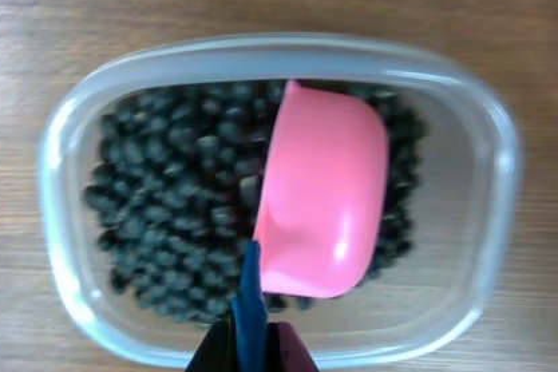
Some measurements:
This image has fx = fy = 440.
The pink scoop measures forty millimetres across.
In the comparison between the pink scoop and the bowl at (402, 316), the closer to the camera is the pink scoop.
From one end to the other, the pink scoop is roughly seventy millimetres.
